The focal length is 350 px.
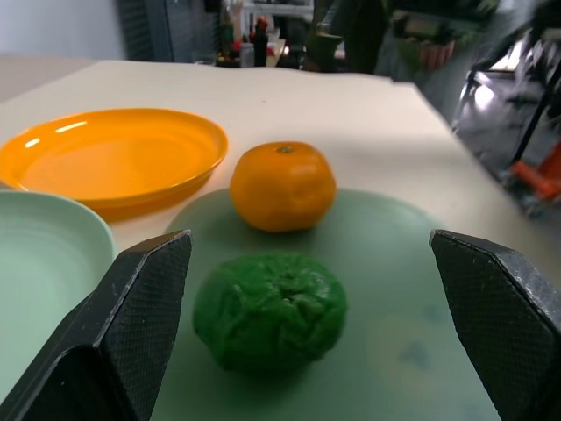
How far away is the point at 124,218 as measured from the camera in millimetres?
256

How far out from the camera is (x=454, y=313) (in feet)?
0.29

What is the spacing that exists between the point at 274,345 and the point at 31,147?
0.31m

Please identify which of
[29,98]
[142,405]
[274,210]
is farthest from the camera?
[29,98]

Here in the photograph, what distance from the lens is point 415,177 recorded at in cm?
32.9

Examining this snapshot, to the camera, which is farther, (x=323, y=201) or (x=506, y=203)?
(x=506, y=203)

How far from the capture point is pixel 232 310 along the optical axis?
138mm

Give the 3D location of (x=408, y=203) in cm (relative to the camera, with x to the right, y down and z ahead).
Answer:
(10.7, -0.7, 28.9)

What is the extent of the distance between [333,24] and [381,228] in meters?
0.14

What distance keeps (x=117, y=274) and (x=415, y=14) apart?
0.774 feet

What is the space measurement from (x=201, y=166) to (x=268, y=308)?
0.701 ft

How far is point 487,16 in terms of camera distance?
0.20 m

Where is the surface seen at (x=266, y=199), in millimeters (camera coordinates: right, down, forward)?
(-9, -8, 221)

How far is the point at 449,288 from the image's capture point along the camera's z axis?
3.60 inches

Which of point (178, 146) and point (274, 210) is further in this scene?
point (178, 146)

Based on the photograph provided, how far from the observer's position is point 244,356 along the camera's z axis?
14.0 centimetres

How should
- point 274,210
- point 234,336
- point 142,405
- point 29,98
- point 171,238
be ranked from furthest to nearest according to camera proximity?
point 29,98 → point 274,210 → point 234,336 → point 171,238 → point 142,405

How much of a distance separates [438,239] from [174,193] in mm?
232

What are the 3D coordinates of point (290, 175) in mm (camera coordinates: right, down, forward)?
(6, -23, 220)

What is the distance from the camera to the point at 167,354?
0.08m

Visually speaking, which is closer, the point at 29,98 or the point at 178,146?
the point at 178,146

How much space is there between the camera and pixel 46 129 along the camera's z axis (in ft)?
1.12

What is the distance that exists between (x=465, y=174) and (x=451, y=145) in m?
0.08
